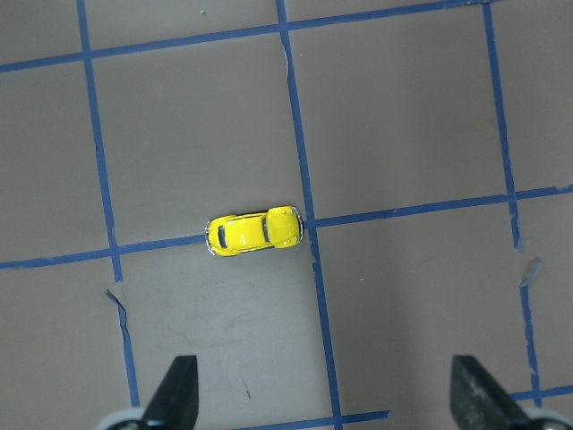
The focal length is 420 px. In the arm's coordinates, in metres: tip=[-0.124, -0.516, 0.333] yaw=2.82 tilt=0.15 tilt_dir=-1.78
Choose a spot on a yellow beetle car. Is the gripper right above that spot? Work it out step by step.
Yellow beetle car: at (231, 235)
Spot straight below the gripper: (306, 273)
Error right in the picture ≈ -0.083 m
Error up in the picture ≈ 0.048 m
Picture right, in the arm's axes = (cos(yaw), sin(yaw)) = (cos(2.82), sin(2.82)) = (-0.949, 0.316)
Picture up, in the arm's axes = (-sin(yaw), cos(yaw)) = (-0.316, -0.949)
Move = error right × picture right + error up × picture up = -0.083 × (-0.949, 0.316) + 0.048 × (-0.316, -0.949) = (0.064, -0.072) m
Goal = tip + move = (-0.124, -0.516) + (0.064, -0.072) = (-0.060, -0.588) m
Distance to move = √(0.064² + (-0.072)²) = 0.096 m
Lined up (within 0.02 m)? 0.096 ≥ 0.02, so no
